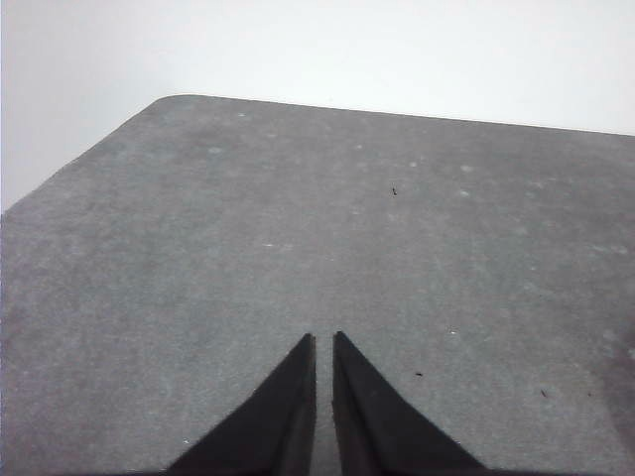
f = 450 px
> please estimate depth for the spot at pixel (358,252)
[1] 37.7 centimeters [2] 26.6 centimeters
[1] 37.7 centimeters
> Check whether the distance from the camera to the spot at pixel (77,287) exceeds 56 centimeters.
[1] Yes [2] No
[2] No
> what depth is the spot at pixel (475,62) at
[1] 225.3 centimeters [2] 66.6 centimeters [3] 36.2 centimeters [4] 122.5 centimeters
[2] 66.6 centimeters
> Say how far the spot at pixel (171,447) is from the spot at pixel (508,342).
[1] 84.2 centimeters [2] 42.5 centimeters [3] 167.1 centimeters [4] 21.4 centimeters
[4] 21.4 centimeters
